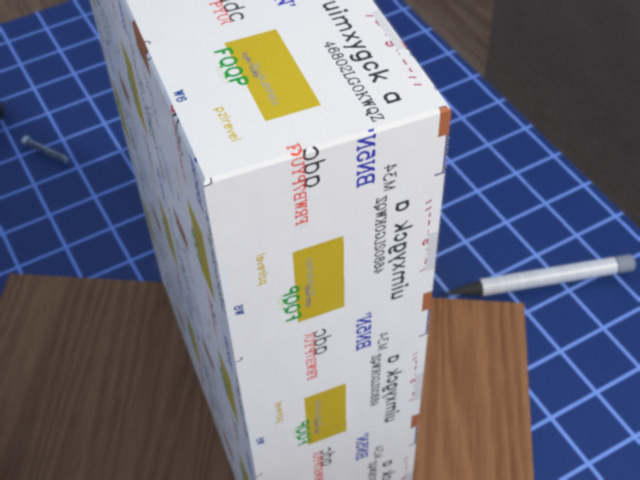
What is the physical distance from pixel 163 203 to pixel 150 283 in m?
0.172

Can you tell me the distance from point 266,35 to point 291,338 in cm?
7.8

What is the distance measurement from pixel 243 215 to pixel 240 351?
0.168 feet

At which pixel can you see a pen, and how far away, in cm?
(548, 276), 46.4 cm

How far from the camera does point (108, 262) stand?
1.606 feet

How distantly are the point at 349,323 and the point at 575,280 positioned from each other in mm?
244

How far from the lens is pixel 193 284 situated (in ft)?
0.981

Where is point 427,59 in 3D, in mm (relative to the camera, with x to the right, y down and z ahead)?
(66, -111, 584)

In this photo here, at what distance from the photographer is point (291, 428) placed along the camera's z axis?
285mm

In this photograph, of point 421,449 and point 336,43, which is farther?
point 421,449

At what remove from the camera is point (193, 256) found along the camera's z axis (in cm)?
26.8

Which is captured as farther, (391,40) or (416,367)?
(416,367)

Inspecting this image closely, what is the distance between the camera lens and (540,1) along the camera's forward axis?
2.645 ft

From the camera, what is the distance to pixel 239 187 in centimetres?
20.0

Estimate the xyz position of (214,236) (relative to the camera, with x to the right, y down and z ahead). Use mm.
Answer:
(-23, -1, 208)

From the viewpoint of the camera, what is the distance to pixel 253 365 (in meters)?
0.252

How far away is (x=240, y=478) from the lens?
0.376 metres

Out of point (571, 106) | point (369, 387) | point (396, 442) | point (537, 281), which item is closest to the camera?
point (369, 387)
